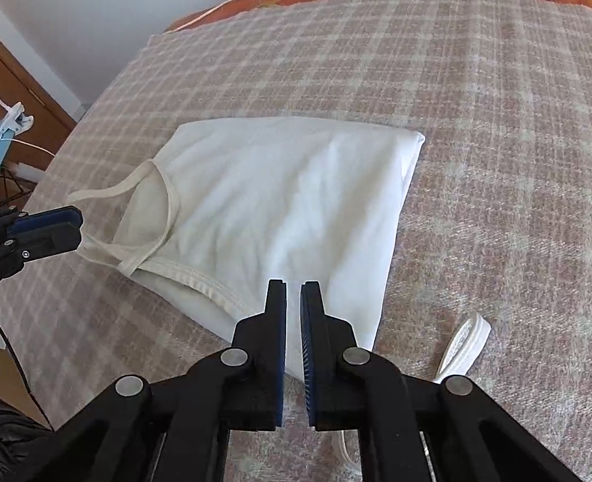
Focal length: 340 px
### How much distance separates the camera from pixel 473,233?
~8 inches.

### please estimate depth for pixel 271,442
~7 inches.

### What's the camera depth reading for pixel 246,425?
~3 inches.

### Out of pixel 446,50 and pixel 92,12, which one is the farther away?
Pixel 92,12.

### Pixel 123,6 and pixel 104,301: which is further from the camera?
Pixel 123,6.

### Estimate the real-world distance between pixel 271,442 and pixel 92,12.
~45 inches.

